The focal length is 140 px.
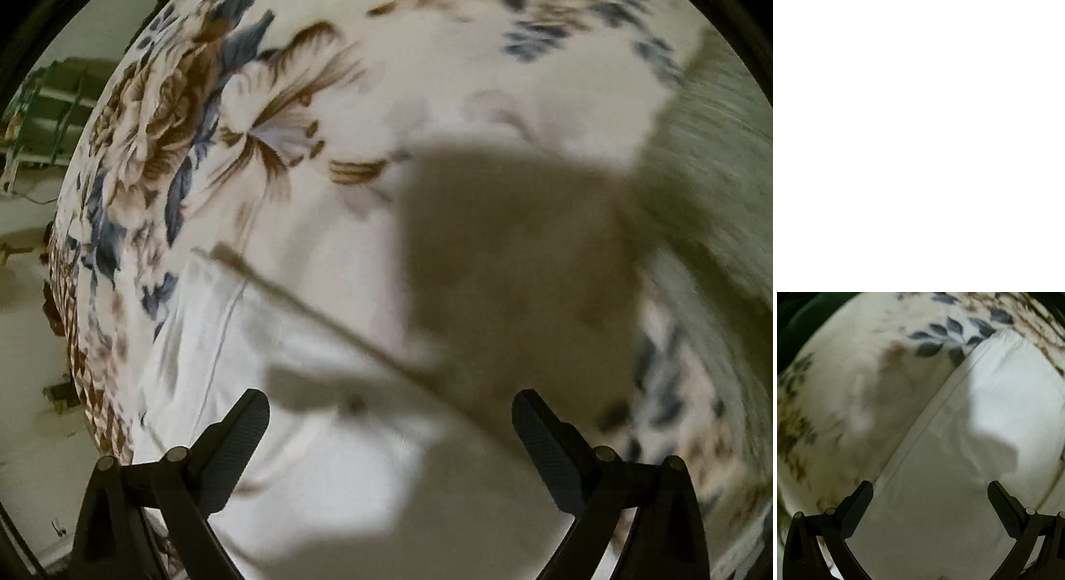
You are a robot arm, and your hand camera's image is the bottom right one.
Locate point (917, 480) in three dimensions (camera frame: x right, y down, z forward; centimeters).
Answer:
(-0.4, 4.3, 12.7)

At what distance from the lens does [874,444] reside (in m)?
0.13

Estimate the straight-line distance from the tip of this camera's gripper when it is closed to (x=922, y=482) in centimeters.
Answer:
1.0

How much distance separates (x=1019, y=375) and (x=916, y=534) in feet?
0.73

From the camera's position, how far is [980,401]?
119 mm

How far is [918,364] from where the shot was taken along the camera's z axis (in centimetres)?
11.8

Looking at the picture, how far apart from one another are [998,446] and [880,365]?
0.469ft

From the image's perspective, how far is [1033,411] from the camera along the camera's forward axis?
0.12 m

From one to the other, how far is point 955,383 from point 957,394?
1.1 centimetres

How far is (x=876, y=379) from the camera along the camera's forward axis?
0.388ft

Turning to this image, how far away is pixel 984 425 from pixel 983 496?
0.252ft

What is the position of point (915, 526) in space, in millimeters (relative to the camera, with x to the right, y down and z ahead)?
(-8, 101, 130)

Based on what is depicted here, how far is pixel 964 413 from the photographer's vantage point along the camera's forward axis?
120 millimetres

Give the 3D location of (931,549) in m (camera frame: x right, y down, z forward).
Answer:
(0.009, 0.144, 0.128)

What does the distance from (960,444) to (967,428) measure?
0.052 feet

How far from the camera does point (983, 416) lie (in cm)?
12.0

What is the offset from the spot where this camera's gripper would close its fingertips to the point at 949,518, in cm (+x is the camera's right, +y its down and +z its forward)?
(1.8, 4.8, 0.0)

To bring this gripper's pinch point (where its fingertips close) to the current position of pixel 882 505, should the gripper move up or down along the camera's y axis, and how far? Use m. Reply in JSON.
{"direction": "down", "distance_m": 0.033}

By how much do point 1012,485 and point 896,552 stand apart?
0.570 feet

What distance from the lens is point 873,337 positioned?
0.11m

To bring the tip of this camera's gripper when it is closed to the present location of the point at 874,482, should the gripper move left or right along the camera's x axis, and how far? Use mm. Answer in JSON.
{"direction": "left", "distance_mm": 59}

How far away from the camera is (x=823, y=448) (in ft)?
0.41
